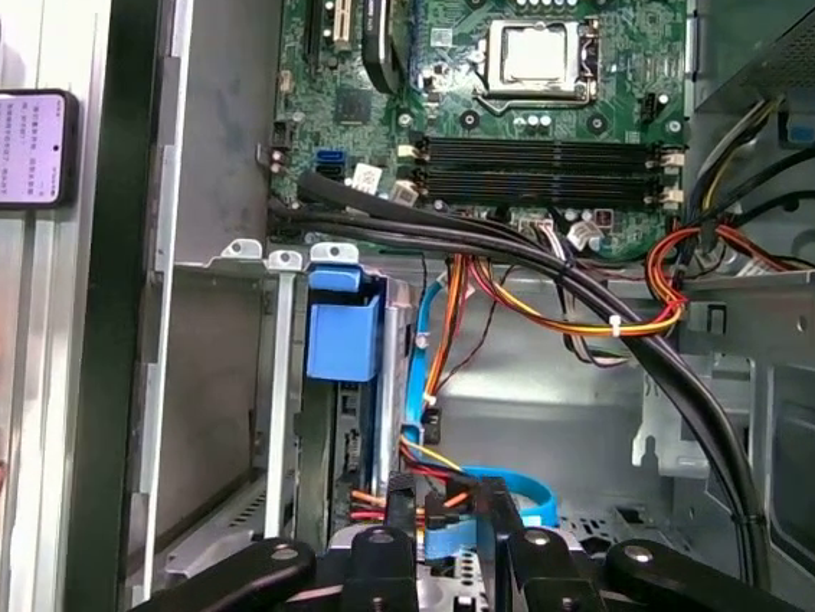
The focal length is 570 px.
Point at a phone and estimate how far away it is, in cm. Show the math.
Position in the image: (10, 146)
Edge pixels: (16, 90), (16, 208)
Apparent size = 208 - 90 = 118 px
Actual size ≈ 7.9 cm
Distance = focal length * actual size / apparent size = 570 * 7.9 / 118 = 38.2 cm
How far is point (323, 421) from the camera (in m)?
0.202
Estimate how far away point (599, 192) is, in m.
0.327
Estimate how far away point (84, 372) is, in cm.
19.1
